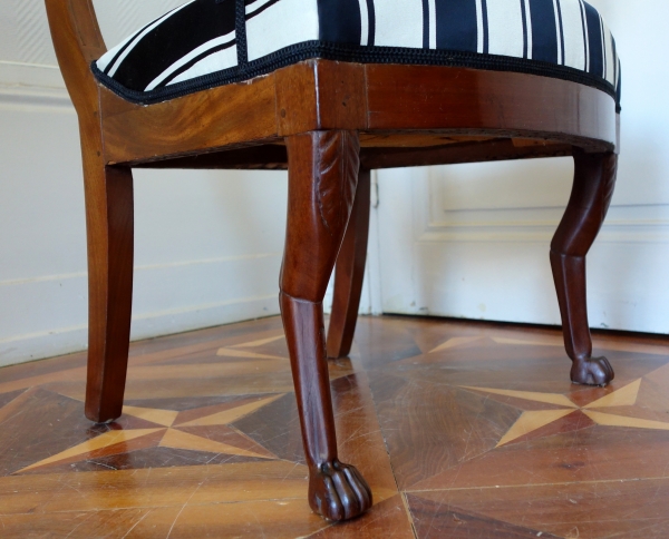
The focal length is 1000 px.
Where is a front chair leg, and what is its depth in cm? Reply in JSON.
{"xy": [303, 305], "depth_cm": 91.7}
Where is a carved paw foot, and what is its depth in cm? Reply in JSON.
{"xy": [338, 491], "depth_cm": 89.0}
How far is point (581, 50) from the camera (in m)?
1.025
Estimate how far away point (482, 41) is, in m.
0.929
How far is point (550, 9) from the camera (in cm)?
98.4
